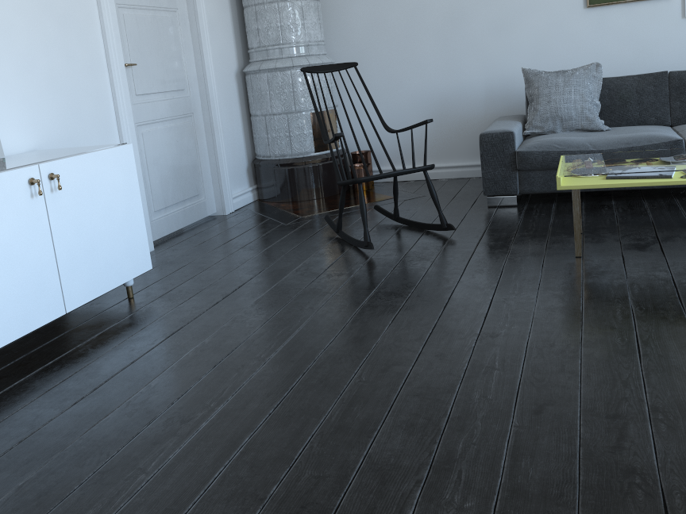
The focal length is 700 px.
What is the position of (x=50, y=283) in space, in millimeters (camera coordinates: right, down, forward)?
(-1148, 101, 2789)

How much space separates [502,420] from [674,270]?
142cm

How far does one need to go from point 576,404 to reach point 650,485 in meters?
0.38

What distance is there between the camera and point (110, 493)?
1.81 m

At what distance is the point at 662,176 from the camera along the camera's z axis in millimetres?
2985

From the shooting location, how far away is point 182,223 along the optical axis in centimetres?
475

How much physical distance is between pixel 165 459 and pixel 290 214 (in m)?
3.10

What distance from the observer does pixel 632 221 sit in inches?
146

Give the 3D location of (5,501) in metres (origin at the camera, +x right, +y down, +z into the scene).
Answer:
(-0.84, 0.61, 1.83)

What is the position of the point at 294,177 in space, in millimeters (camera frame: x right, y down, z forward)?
(-366, -610, 5308)

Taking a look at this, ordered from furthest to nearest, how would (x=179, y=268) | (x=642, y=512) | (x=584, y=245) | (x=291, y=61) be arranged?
1. (x=291, y=61)
2. (x=179, y=268)
3. (x=584, y=245)
4. (x=642, y=512)

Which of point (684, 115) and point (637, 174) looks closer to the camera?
point (637, 174)

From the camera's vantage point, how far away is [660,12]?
4778mm

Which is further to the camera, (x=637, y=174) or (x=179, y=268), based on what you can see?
(x=179, y=268)

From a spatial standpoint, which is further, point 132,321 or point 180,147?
point 180,147

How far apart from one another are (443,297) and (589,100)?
2.32m

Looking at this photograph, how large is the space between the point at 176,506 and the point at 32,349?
145cm

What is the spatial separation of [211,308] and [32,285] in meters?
0.74

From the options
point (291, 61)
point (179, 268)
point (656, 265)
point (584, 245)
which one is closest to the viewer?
point (656, 265)

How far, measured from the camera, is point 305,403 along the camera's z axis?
215 cm

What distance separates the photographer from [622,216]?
151 inches

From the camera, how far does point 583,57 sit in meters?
5.03

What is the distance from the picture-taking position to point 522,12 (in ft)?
16.6
